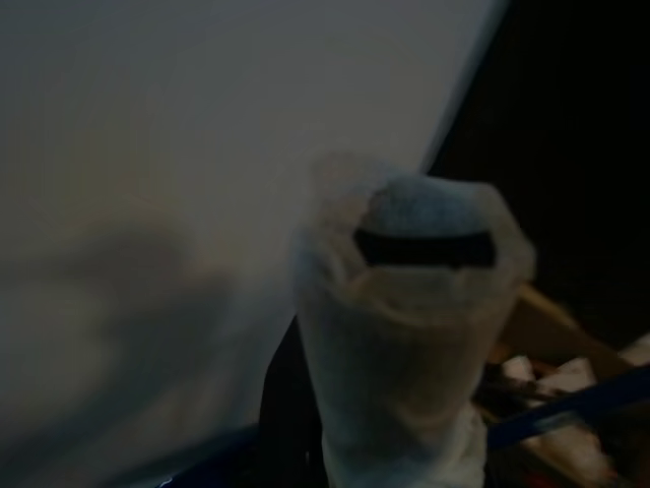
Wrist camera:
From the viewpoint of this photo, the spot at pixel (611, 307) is 88.0 centimetres away.
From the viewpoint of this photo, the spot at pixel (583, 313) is 93.1 centimetres away.
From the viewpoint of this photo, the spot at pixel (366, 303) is 8.2 centimetres away.
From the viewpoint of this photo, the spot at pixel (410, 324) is 8.1 centimetres away.
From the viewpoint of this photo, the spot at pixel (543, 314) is 79.6 centimetres away.
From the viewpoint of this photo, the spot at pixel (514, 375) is 80.9 centimetres away.
